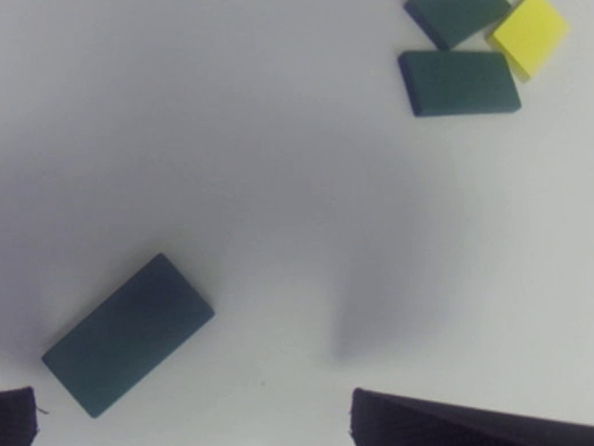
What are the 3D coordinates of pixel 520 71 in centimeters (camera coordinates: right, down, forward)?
(8.2, -5.5, 17.2)

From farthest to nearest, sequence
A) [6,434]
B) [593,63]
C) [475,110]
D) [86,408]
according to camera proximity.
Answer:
[593,63] > [475,110] > [86,408] > [6,434]

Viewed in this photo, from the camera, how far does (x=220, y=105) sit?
0.478ft

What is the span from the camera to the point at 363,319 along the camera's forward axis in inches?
5.69

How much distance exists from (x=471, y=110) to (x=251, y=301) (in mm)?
92

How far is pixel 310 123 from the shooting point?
0.151 m

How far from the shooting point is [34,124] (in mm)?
132

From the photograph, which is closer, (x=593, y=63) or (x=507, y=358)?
(x=507, y=358)

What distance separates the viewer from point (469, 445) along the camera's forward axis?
0.230ft

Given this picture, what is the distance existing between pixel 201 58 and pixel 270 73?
21 mm

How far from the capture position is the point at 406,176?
156mm

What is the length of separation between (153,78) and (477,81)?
0.103 meters

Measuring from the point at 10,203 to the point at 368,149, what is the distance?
0.339ft

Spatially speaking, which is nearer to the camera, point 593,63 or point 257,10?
point 257,10

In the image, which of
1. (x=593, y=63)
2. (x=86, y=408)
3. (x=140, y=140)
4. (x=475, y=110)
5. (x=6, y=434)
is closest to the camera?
(x=6, y=434)

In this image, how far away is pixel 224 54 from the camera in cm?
14.9

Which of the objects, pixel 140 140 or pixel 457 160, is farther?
pixel 457 160

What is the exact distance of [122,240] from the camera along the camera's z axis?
0.436ft

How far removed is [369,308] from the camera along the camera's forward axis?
0.146 metres

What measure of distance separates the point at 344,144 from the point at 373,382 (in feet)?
0.225

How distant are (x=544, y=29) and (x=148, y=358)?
181mm

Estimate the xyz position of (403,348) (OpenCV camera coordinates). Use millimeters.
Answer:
(31, 35, 146)

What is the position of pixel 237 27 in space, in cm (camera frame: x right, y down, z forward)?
(-1.6, -6.0, 15.2)
